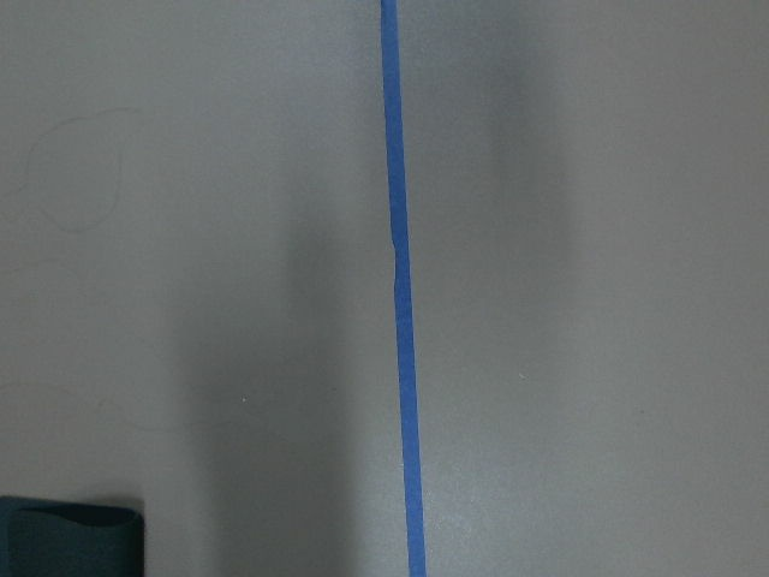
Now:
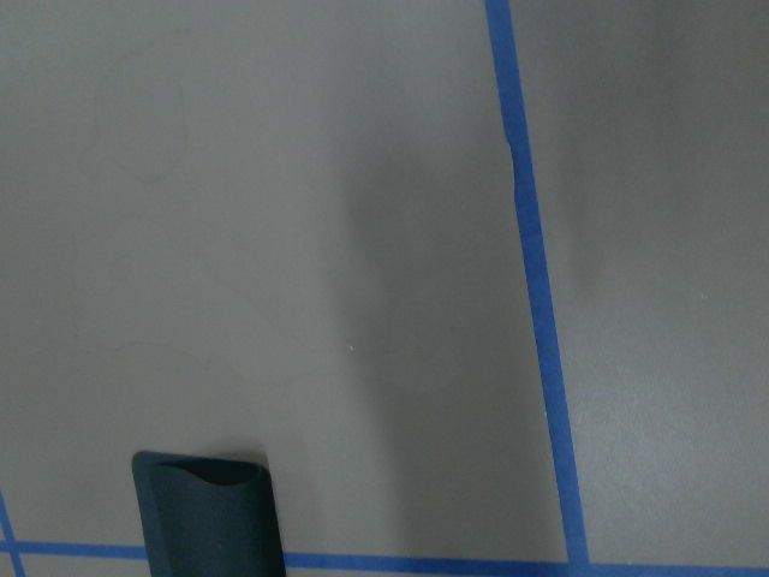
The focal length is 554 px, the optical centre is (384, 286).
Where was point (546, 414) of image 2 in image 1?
[403, 464]
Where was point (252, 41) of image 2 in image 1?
[195, 133]
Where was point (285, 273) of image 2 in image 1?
[191, 328]
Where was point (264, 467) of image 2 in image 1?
[140, 512]
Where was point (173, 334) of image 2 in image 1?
[66, 376]
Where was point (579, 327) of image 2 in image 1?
[434, 393]
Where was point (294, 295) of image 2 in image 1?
[197, 348]
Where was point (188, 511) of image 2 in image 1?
[49, 557]
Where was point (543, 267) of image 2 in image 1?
[411, 343]
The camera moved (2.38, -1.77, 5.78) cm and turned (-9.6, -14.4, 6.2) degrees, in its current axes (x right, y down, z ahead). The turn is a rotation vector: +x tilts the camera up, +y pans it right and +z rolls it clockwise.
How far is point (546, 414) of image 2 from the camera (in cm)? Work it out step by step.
Same point in image 1: (403, 464)
Lens distortion: small
Corrected for the turn = (403, 464) rotated by (9.6, 14.4, -6.2) degrees = (558, 361)
Disparity in y = 361 - 414 = -53 px
Pixels from centre = 361 - 286 = 75 px
Depth = (focal length · move down - pixels from centre · move ahead) / disparity = (554 · (-1.77) - 75 · 5.78) / (-53) = (-980.58 - 433.5) / (-53) = -1414.08 / (-53) = 26.7 cm
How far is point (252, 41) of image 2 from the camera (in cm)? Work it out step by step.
Same point in image 1: (195, 133)
Lens distortion: small
Corrected for the turn = (195, 133) rotated by (9.6, 14.4, -6.2) degrees = (314, 54)
Disparity in x = 314 - 252 = 62 px
Pixels from centre = 314 - 384 = -70 px
Depth = (focal length · move right - pixels from centre · move ahead) / disparity = (554 · 2.38 - (-70) · 5.78) / 62 = (1318.52 - (-404.6)) / 62 = 1723.12 / 62 = 27.8 cm
